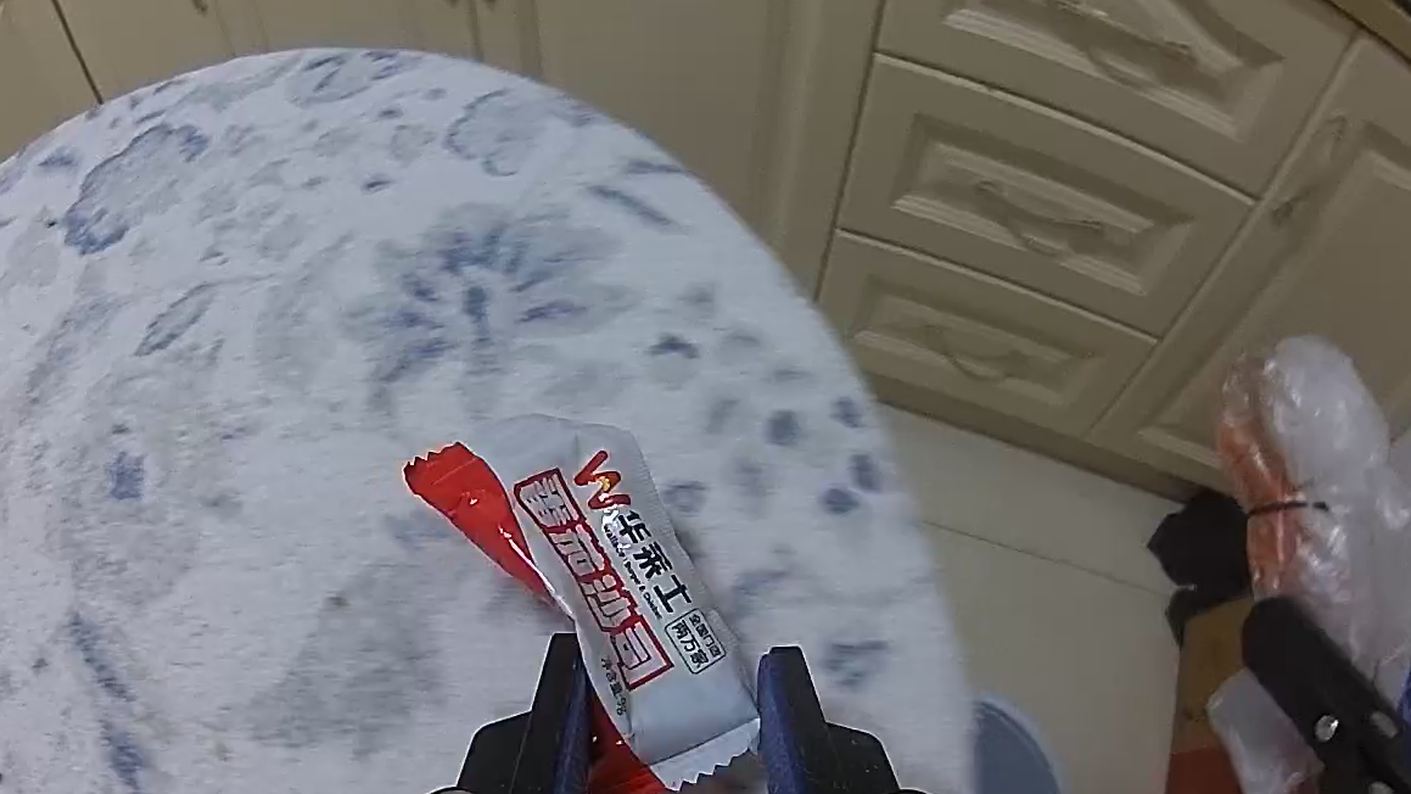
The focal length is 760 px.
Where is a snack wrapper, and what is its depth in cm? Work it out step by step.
Location: (558, 498)
Opposite edges: (499, 423), (696, 778)
Apparent span = sqrt((696 - 499)^2 + (778 - 423)^2) = 406 px
Actual span ≈ 7.2 cm
Distance from the camera = focal length * actual span / apparent span = 760 * 7.2 / 406 = 13.5 cm
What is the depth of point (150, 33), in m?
0.753
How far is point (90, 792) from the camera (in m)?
0.128
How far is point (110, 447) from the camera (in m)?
0.174
